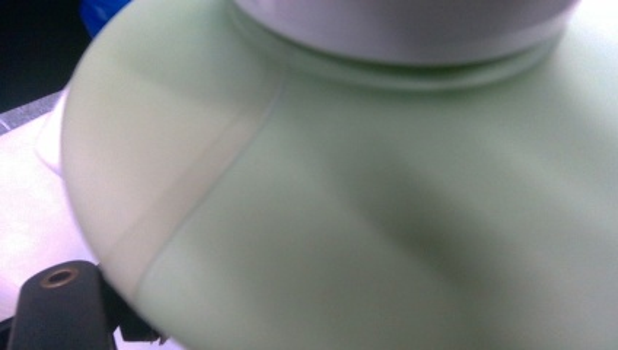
Guess how far the spot at pixel 21,194 is from the lens. Report lengths in inches. Just the number. 12.1
The spot at pixel 16,239 from the spot at pixel 37,184, distance? Report lengths in inches. Just the number. 2.3
What's the distance from my viewpoint to the spot at pixel 37,184? Report lengths in inches. Just the number. 12.3
